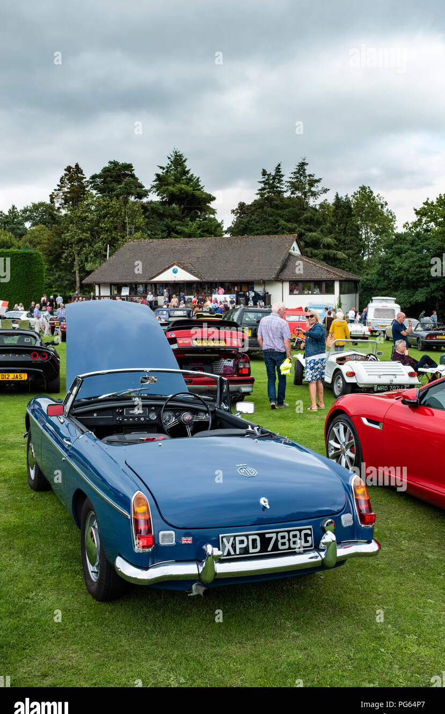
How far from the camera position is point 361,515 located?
3878mm

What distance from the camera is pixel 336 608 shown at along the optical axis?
3.97 metres

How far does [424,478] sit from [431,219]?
5167 cm

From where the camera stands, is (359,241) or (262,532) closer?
(262,532)

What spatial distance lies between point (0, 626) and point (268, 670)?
1543mm

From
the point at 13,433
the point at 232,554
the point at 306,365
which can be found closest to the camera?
the point at 232,554

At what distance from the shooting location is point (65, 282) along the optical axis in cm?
7837

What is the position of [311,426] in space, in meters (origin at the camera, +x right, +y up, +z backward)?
(1.35, -1.06, -9.83)

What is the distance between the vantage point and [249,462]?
3.98m

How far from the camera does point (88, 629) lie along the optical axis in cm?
363

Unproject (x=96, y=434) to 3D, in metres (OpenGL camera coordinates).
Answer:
(-1.07, -0.66, -5.45)

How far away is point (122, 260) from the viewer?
205 ft

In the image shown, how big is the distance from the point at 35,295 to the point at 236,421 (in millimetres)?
47854

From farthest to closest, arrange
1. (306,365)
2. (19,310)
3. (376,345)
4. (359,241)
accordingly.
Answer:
1. (359,241)
2. (19,310)
3. (376,345)
4. (306,365)

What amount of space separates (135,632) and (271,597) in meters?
0.94

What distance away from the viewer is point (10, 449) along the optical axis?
810 centimetres

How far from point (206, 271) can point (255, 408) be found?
47908 mm

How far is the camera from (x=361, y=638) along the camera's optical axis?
11.8 feet

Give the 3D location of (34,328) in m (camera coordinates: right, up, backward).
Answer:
(-7.38, 1.12, -25.34)

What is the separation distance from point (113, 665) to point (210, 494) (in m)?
0.99

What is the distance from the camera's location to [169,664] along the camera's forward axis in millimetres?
3265

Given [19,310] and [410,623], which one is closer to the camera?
[410,623]

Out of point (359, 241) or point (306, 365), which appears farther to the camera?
point (359, 241)
